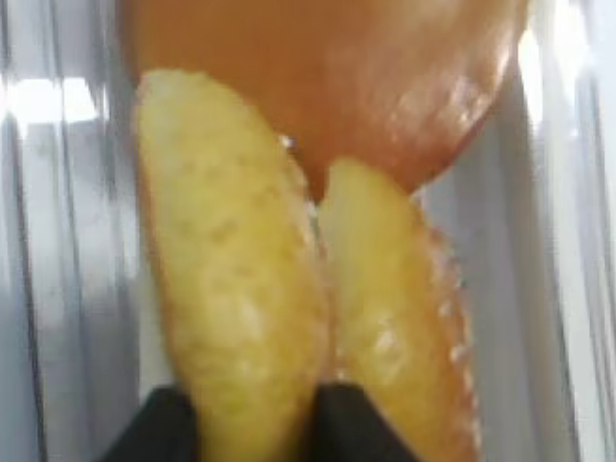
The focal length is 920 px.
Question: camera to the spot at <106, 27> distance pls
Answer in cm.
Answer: 23.1 centimetres

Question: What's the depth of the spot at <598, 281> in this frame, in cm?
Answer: 27.8 centimetres

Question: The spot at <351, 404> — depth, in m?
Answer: 0.112 metres

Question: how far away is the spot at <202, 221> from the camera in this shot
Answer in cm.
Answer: 11.2 centimetres

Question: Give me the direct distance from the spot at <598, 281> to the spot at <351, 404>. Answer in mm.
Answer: 184 millimetres

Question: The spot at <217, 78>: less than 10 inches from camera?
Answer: Yes

